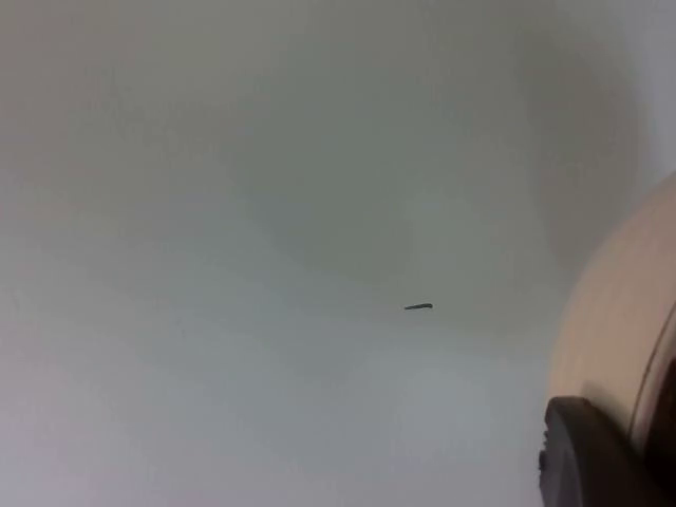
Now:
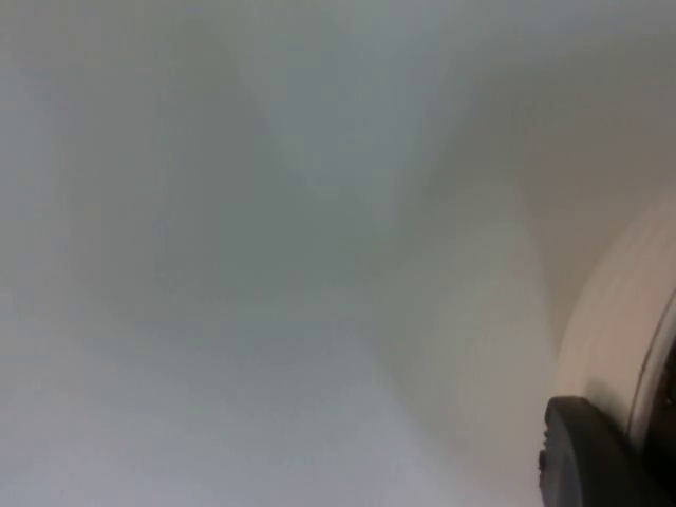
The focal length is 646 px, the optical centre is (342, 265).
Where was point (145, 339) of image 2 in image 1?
[90, 187]
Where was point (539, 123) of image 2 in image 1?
[407, 46]
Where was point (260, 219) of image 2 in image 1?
[189, 99]
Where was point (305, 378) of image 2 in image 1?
[218, 230]
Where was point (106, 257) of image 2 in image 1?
[62, 118]
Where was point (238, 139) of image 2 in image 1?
[174, 33]
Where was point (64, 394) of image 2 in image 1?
[22, 226]
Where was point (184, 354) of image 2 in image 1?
[122, 202]
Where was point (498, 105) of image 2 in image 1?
[377, 29]
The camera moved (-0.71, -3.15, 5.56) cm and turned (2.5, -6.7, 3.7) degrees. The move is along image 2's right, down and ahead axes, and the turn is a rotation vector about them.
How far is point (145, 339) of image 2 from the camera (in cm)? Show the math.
In image 1: (90, 187)
Lens distortion: small
Corrected for the turn = (90, 187) rotated by (-2.5, 6.7, -3.7) degrees = (171, 231)
Parallax in y = 231 − 339 = -108 px
Pixels from centre = 231 − 265 = -34 px
Depth = (focal length × move down − pixels from centre × move ahead) ÷ parallax = (646 × (-3.15) − (-34) × 5.56) ÷ (-108) = (-2034.9 − (-189.04)) ÷ (-108) = -1845.86 ÷ (-108) = 17.1 cm
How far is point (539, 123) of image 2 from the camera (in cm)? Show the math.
In image 1: (407, 46)
Lens distortion: small
Corrected for the turn = (407, 46) rotated by (-2.5, 6.7, -3.7) degrees = (470, 67)
Parallax in x = 470 − 539 = -69 px
Pixels from centre = 470 − 342 = 128 px
Depth = (focal length × move right − pixels from centre × move ahead) ÷ parallax = (646 × (-0.71) − 128 × 5.56) ÷ (-69) = (-458.66 − 711.68) ÷ (-69) = -1170.34 ÷ (-69) = 17.0 cm
